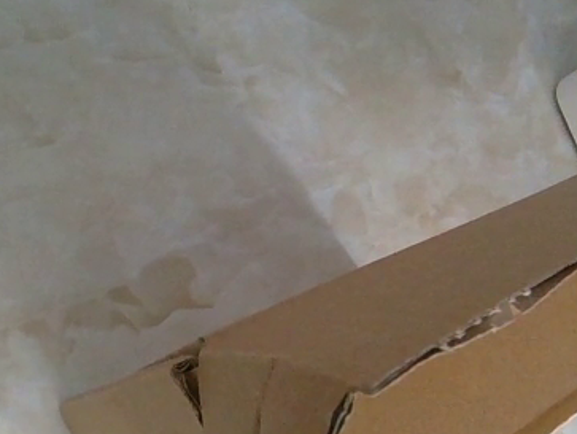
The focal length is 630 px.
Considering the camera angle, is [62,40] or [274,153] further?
[274,153]

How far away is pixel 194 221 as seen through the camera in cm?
27.8

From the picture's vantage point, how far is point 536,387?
147mm

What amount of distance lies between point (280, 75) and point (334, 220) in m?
0.076

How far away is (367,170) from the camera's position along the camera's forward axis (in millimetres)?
331

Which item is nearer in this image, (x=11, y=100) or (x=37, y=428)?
(x=37, y=428)

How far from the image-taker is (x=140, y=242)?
26.4 cm

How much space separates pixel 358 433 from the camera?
0.398 ft

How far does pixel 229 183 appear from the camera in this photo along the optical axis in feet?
0.955

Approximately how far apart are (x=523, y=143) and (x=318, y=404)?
354 mm

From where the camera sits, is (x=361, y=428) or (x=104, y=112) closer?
(x=361, y=428)

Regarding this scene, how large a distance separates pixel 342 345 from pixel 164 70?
22.7 centimetres

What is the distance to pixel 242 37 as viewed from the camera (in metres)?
0.313

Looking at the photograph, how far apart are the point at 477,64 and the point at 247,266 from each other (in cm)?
20.1

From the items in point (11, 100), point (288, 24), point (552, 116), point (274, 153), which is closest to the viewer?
point (11, 100)

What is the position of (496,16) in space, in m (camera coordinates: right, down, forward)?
(0.128, -0.122, 0.407)

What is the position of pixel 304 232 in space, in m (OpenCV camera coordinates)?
(0.007, 0.008, 0.304)

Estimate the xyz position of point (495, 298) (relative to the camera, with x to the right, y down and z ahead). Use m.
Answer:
(0.029, 0.012, 0.089)

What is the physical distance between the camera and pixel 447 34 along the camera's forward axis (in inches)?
15.04

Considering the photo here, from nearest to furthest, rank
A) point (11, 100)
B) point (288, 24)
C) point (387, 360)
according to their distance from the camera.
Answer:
point (387, 360)
point (11, 100)
point (288, 24)

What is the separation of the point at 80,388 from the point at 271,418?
0.579 ft

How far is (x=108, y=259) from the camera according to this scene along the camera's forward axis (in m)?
0.256

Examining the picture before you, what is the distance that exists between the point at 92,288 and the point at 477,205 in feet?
0.729
